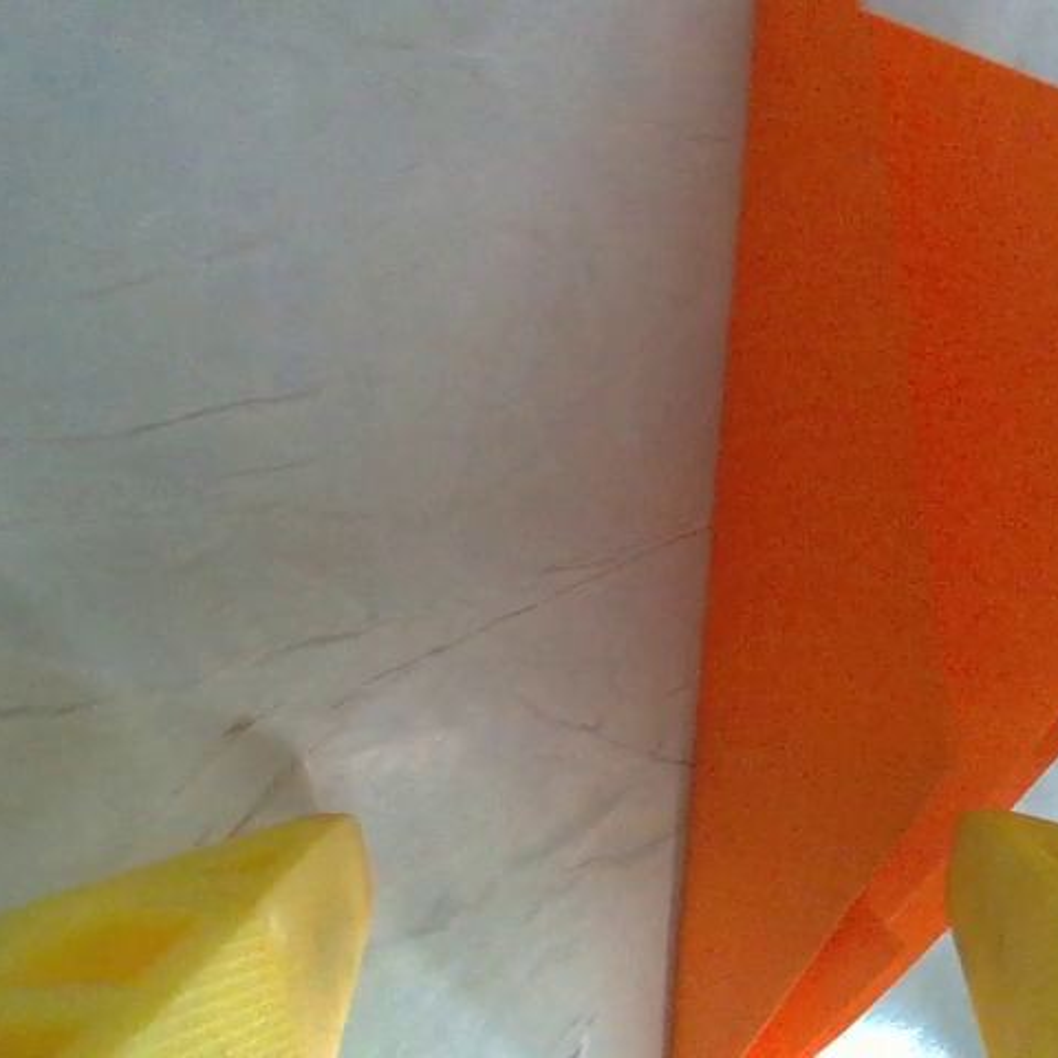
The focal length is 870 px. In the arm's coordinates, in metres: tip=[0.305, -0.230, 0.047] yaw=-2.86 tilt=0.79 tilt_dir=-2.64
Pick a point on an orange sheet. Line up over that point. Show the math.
Orange sheet: at (1030, 320)
Where the gripper would land: (500, 757)
Offset right in the image: about 0.054 m
Offset up in the image: about 0.054 m
Image right, in the arm's axes = (cos(yaw), sin(yaw)) = (cos(-2.86), sin(-2.86)) = (-0.961, -0.278)
Image up, in the arm's axes = (-sin(yaw), cos(yaw)) = (0.278, -0.961)
Move = offset right * image right + offset up * image up = 0.054 * (-0.961, -0.278) + 0.054 * (0.278, -0.961) = (-0.037, -0.067) m
Target = tip + move = (0.305, -0.230) + (-0.037, -0.067) = (0.268, -0.297) m
Distance to move = sqrt((-0.037)^2 + (-0.067)^2) = 0.077 m
Lined up to begin with (within 0.02 m)? 0.077 >= 0.02, so no
